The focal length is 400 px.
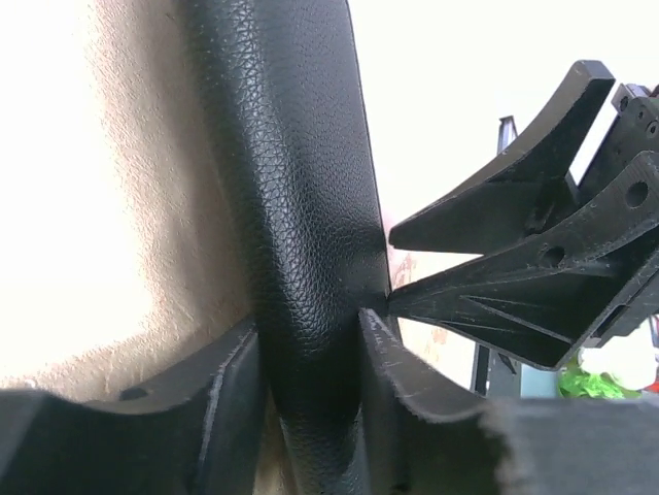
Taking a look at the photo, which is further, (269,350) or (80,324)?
(269,350)

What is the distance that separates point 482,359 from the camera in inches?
14.86

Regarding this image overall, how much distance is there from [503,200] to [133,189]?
0.17 m

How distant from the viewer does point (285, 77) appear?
113mm

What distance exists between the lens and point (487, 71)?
511mm

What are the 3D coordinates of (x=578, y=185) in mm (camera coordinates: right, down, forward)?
(113, -31, 186)

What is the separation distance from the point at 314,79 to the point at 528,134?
11.2 centimetres

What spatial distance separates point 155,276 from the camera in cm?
11.3

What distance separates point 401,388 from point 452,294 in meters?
0.10

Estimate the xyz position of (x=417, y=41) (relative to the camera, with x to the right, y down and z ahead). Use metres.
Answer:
(0.062, -0.160, 0.305)

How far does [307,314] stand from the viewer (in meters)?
0.12

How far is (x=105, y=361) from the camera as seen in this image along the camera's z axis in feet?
0.33

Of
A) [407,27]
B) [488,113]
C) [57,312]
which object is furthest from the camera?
[488,113]

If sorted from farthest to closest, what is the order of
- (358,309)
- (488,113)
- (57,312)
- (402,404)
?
(488,113)
(358,309)
(57,312)
(402,404)

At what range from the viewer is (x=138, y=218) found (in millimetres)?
110

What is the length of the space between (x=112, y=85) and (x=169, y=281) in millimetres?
55

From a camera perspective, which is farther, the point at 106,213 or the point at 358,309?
the point at 358,309

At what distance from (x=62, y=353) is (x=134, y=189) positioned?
4.5cm

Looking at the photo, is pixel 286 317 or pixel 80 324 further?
pixel 286 317

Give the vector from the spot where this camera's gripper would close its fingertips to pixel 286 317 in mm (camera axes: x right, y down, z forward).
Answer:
(-7, -5, -28)

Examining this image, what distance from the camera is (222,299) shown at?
0.13m

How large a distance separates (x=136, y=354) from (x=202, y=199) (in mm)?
50

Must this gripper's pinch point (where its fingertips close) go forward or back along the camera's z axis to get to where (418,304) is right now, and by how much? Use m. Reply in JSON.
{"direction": "forward", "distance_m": 0.036}

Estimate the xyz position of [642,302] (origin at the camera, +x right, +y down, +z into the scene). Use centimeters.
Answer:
(11.8, 2.0, 15.3)

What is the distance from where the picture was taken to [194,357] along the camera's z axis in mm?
97

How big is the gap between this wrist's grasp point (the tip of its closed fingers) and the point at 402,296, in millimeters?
54

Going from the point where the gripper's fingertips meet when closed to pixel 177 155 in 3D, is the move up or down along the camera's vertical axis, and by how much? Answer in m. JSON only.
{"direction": "up", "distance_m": 0.054}
